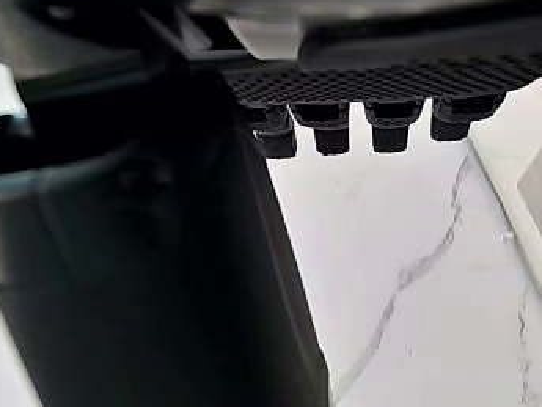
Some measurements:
Comparing the surface at x=90, y=399 with the surface at x=399, y=330, the object at greater depth is the surface at x=399, y=330.
The surface at x=404, y=333 lies at roughly 48.2 centimetres from the camera.
From the look of it, the surface at x=280, y=315 is 6.2 centimetres from the camera.
Between the surface at x=38, y=192 and the surface at x=399, y=330, the distance is 48.3 centimetres.
The segment joining the surface at x=280, y=315 and the surface at x=385, y=176 has a length of 48.5 centimetres.
